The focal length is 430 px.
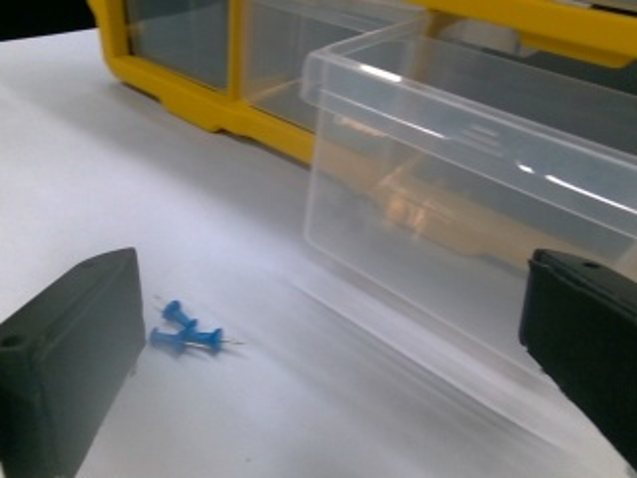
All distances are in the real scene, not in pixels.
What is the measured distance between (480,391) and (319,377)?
62mm

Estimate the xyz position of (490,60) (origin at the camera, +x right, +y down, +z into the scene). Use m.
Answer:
(0.074, -0.077, 0.190)

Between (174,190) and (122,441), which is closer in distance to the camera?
(122,441)

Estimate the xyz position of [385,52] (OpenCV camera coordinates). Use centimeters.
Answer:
(2.6, -7.4, 17.3)

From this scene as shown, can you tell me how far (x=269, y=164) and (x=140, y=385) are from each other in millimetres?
168

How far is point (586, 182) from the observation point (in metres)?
0.10

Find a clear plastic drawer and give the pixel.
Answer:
[508, 170]

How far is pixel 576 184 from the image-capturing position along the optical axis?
0.10 metres

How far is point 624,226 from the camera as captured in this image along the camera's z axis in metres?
0.10

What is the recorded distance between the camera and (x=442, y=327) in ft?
0.63

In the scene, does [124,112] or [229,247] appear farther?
[124,112]

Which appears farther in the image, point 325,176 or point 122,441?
point 325,176

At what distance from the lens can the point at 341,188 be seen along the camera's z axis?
17.6 cm

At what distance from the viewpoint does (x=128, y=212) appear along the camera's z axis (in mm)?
224

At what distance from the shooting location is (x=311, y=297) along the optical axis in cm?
19.4

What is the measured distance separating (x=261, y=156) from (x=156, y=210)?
3.41 inches

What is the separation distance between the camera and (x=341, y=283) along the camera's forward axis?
0.667ft

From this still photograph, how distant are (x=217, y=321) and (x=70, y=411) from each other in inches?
4.44
